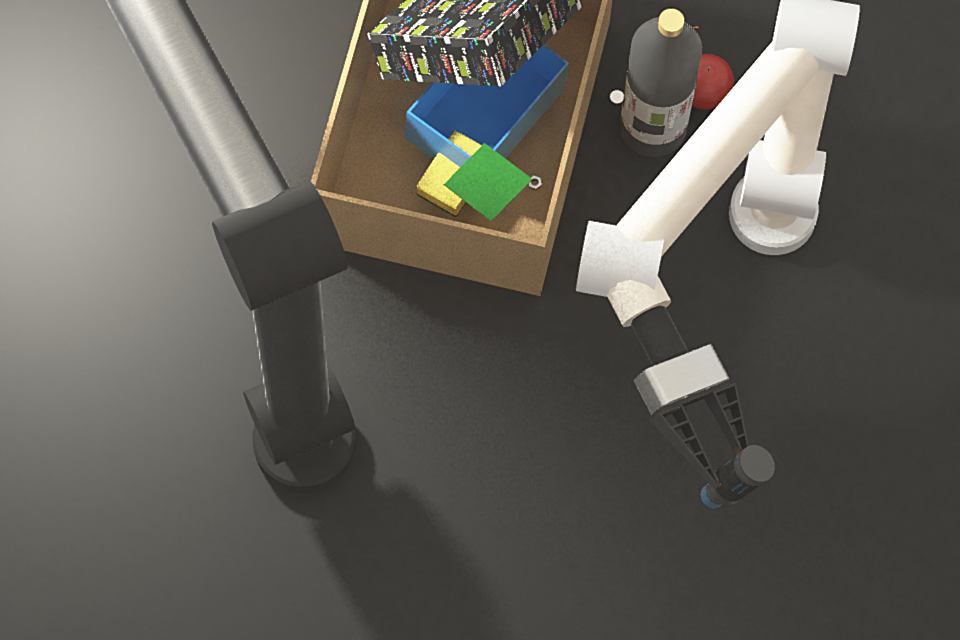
Q: Depth of the tile seen at (487, 182) from the viewer (centimeters)? No need to be exact. Number only.
A: 344
Q: What's the z-distance of the bottle seen at (660, 84) from the camera (centimeters)? No need to be exact. Number only.
A: 337
Q: Please tell me the depth of the box seen at (465, 38) as seen from the camera. I need it in centimeters. No need to be exact. Number only.
A: 332
Q: How far does the camera sit from the spot at (76, 219) (centimeters)? No need to be exact. Number only.
A: 354
Q: If I'm looking through this camera, how far away is the spot at (8, 529) (centimeters)? No need to be exact. Number only.
A: 339
